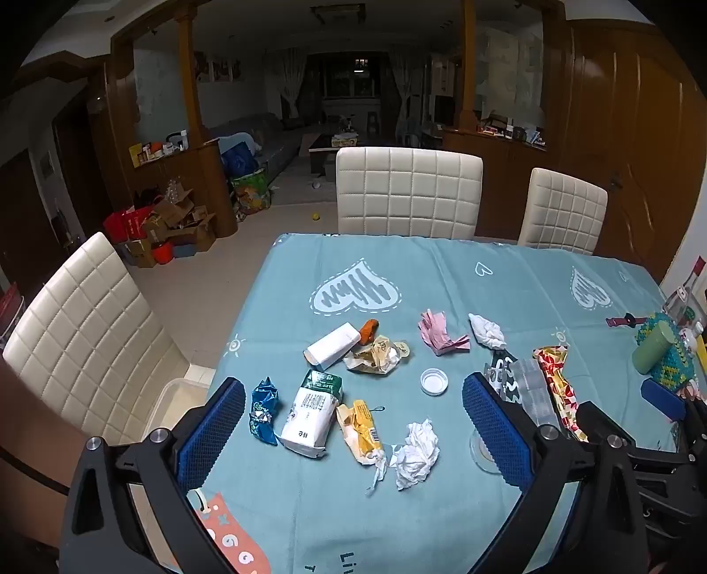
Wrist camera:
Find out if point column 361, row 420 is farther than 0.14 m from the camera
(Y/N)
Y
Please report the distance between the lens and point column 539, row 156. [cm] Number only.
151.6
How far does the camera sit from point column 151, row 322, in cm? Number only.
56.3
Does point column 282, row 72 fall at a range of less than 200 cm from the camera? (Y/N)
N
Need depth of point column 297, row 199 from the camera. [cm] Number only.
267.6
